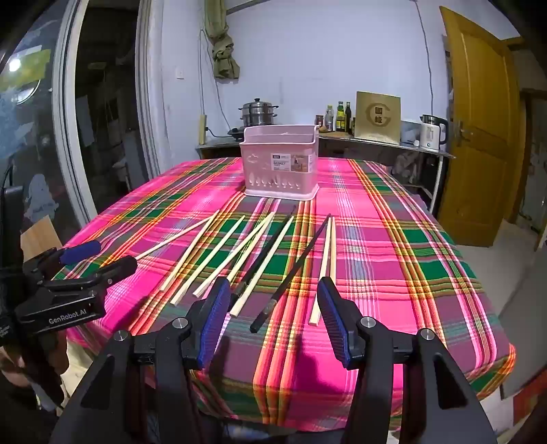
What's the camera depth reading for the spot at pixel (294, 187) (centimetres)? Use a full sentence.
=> From where the picture was taken, the spot at pixel (294, 187) is about 39 centimetres away.
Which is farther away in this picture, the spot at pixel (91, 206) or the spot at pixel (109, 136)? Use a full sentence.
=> Comparing how far the spot at pixel (91, 206) and the spot at pixel (109, 136) are from the camera, the farther is the spot at pixel (109, 136).
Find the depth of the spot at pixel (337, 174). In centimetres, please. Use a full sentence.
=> The estimated depth of the spot at pixel (337, 174) from the camera is 54 centimetres.
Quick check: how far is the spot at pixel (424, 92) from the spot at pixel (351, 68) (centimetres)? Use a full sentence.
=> The Euclidean distance from the spot at pixel (424, 92) to the spot at pixel (351, 68) measures 64 centimetres.
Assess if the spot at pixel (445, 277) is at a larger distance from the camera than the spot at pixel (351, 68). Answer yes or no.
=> No
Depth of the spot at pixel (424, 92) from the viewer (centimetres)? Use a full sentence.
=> In this image, the depth of the spot at pixel (424, 92) is roughly 109 centimetres.
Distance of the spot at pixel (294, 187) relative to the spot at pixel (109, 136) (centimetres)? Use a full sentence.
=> A straight line from the spot at pixel (109, 136) to the spot at pixel (294, 187) would be 325 centimetres long.
